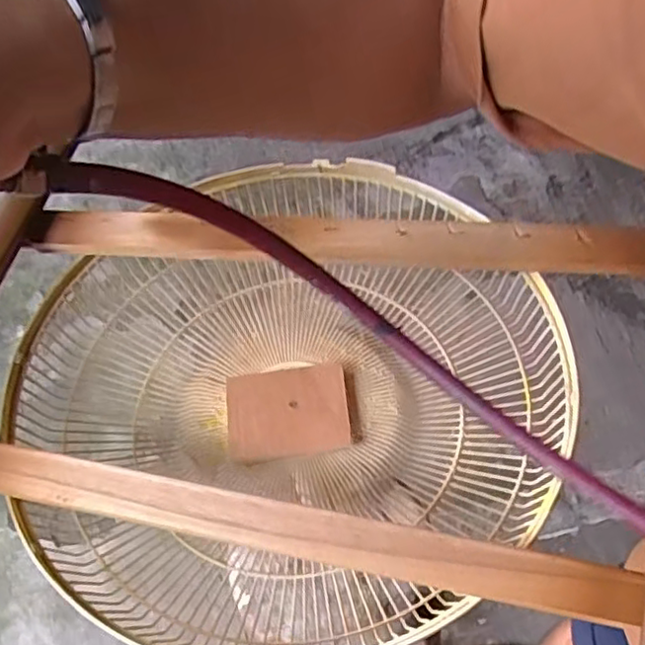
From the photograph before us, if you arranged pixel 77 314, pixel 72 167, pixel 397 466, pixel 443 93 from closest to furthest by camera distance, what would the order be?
1. pixel 72 167
2. pixel 443 93
3. pixel 397 466
4. pixel 77 314

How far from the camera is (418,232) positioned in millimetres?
554

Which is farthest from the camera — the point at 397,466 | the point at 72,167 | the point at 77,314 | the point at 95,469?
the point at 77,314

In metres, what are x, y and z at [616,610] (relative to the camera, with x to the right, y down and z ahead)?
(0.183, 0.179, 0.361)

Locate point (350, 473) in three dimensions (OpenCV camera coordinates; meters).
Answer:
(0.023, 0.128, 0.513)

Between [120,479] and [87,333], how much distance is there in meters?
0.20

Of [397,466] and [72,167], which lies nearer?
[72,167]

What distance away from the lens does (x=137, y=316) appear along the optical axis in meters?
0.62

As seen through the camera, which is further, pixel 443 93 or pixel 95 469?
pixel 95 469

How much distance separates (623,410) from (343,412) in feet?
4.04

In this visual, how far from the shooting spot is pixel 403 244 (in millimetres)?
553

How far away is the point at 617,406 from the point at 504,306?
113.8 cm

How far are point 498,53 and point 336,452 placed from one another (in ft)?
0.99

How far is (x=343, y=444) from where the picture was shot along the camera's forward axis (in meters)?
0.52

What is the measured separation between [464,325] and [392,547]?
247 millimetres

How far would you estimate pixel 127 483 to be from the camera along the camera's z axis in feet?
1.46

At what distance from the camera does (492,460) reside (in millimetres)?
502

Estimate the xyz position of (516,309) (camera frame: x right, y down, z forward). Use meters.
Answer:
(0.167, -0.004, 0.562)

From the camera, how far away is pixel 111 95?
25.8 cm

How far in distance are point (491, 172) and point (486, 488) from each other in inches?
64.30

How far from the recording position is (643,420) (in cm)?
150.9

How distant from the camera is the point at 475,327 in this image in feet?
1.90
